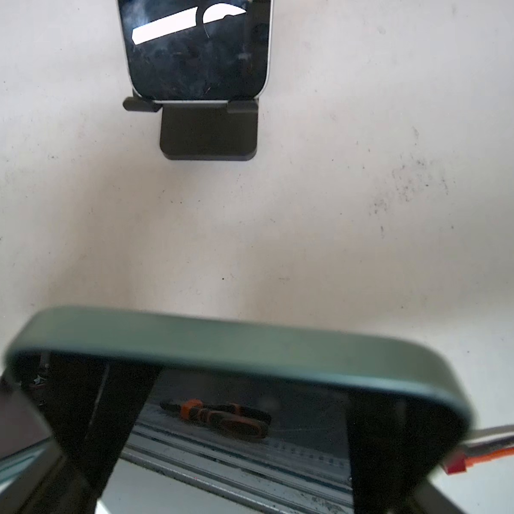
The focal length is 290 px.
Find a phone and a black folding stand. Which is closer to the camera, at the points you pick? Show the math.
Phone: pixel (198, 45), depth ≈ 14.3 cm
Black folding stand: pixel (206, 131), depth ≈ 21.5 cm
Compare the depths: 14.3 < 21.5
Closer: phone
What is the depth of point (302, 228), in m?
0.203
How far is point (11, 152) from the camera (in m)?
0.235
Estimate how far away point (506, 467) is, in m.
0.169
